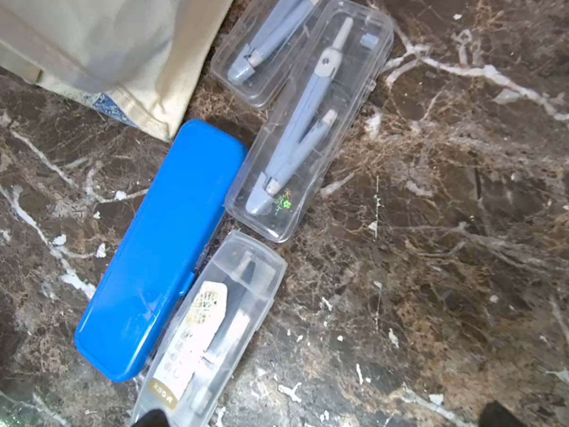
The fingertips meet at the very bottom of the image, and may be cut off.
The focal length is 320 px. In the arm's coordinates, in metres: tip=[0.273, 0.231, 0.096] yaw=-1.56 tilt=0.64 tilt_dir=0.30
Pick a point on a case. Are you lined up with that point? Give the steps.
Case: at (329, 86)
Going straight down, the gripper lands at: (356, 363)
Offset right in the picture ≈ -0.013 m
Offset up in the picture ≈ 0.150 m
Picture right, in the arm's axes = (cos(yaw), sin(yaw)) = (cos(-1.56), sin(-1.56)) = (0.011, -1.000)
Picture up, in the arm's axes = (-sin(yaw), cos(yaw)) = (1.000, 0.011)
Move = offset right × picture right + offset up × picture up = -0.013 × (0.011, -1.000) + 0.150 × (1.000, 0.011) = (0.150, 0.015) m
Goal = tip + move = (0.273, 0.231) + (0.150, 0.015) = (0.423, 0.246) m
Distance to move = √(0.150² + 0.015²) = 0.151 m
Lined up (within 0.02 m)? 0.151 ≥ 0.02, so no
